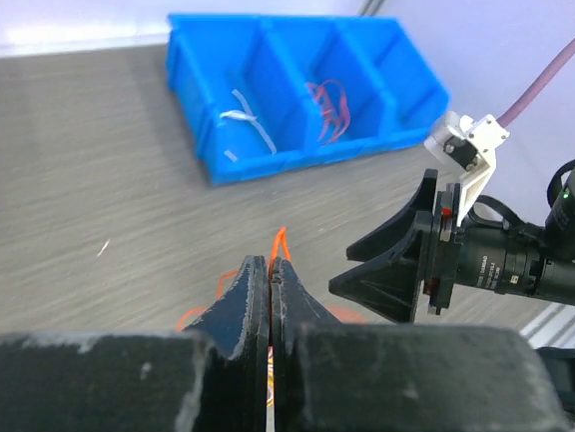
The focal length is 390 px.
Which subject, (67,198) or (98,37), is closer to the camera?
(67,198)

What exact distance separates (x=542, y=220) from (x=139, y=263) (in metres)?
0.716

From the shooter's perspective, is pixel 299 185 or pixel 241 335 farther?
pixel 299 185

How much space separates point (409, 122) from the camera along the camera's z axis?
0.781 m

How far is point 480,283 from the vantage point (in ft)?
1.004

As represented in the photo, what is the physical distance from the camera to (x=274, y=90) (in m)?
0.615

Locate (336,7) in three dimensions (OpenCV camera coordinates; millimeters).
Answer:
(109, -463, 870)

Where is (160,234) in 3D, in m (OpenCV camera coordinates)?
(-0.167, 0.024, 0.509)

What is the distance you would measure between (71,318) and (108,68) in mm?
386

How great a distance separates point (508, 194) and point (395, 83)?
31.2 centimetres

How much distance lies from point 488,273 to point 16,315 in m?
0.461

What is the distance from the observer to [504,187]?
77.7cm

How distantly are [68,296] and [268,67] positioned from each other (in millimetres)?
430

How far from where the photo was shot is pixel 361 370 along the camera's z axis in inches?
1.27

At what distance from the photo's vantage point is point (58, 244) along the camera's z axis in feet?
1.500

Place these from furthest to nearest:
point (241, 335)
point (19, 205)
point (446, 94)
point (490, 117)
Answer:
point (446, 94), point (19, 205), point (490, 117), point (241, 335)

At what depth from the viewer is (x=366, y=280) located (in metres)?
0.332

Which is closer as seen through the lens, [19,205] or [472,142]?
[472,142]

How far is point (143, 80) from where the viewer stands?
613mm

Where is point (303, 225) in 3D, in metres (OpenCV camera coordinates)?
(0.024, 0.014, 0.597)

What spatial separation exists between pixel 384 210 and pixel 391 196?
37 millimetres

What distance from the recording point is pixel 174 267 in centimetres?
49.6

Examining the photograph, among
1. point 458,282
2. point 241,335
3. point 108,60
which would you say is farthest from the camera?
point 108,60
